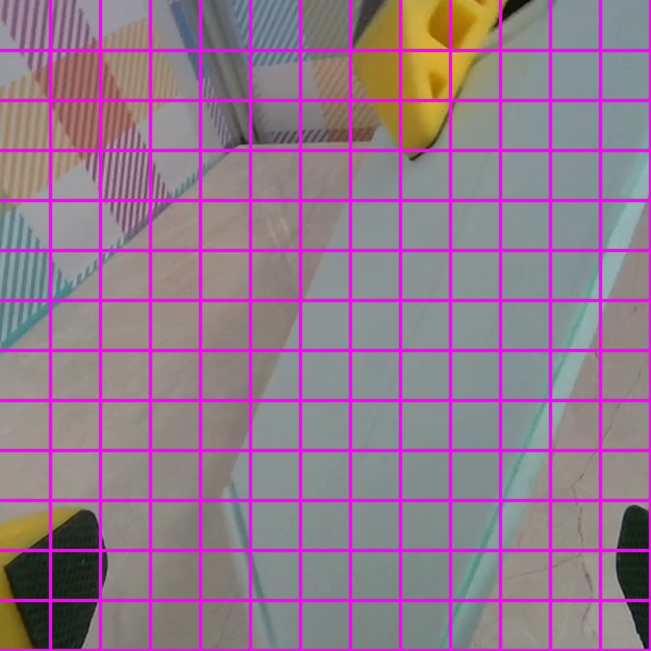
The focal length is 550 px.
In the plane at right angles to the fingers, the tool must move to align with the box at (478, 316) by 0.02 metres right and 0.03 metres up.
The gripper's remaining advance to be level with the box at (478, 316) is 0.02 metres.
